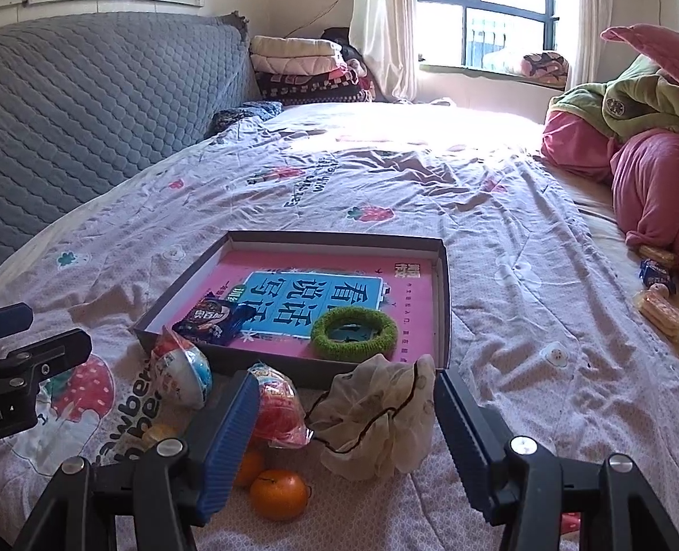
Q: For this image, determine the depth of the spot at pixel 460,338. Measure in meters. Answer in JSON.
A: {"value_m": 0.324}
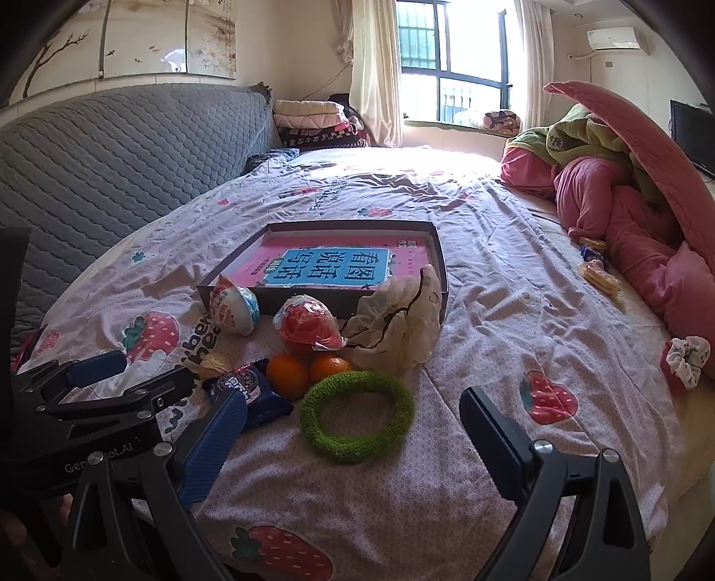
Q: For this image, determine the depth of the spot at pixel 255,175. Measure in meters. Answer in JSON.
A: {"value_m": 0.911}
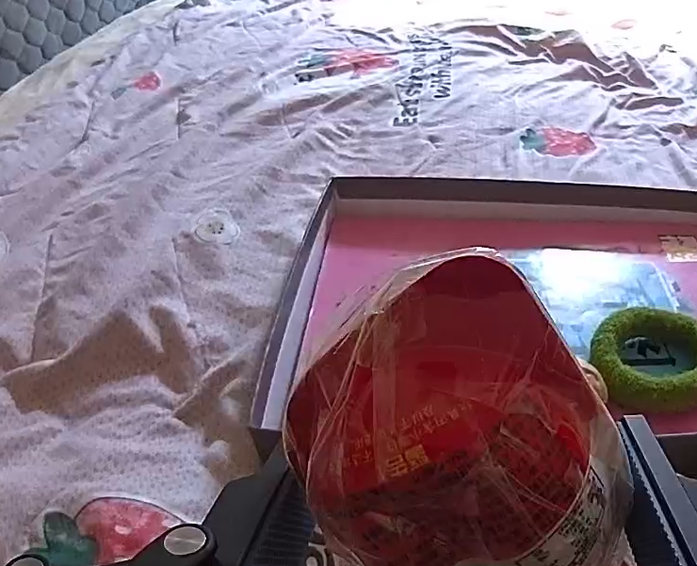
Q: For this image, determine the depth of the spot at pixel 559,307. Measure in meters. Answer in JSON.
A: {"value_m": 0.329}
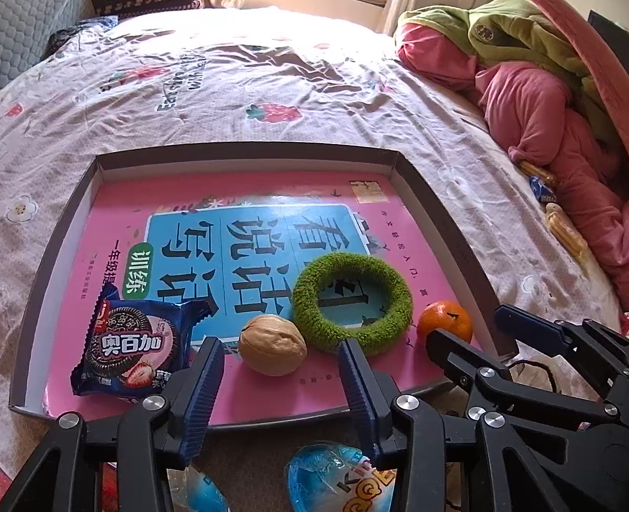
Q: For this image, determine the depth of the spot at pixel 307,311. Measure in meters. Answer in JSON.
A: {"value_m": 0.163}
